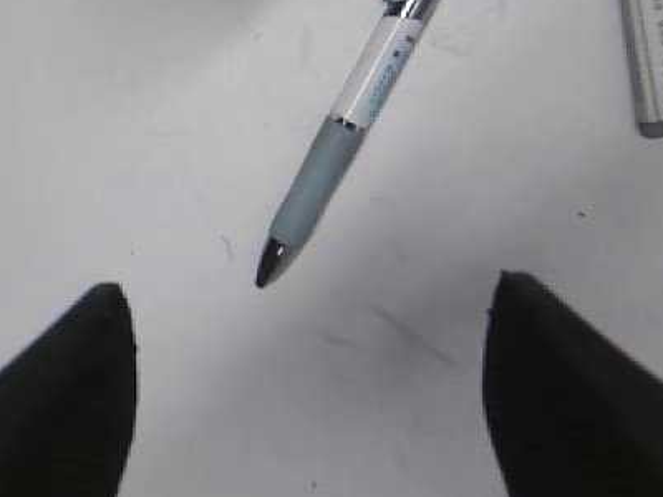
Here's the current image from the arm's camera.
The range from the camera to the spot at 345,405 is 24.3 centimeters.
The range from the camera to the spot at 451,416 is 24.0 centimeters.
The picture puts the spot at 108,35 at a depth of 23.0 centimeters.
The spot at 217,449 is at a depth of 25.1 centimeters.
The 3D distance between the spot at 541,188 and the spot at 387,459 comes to 9.1 centimeters.
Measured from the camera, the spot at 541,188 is 22.5 centimeters away.
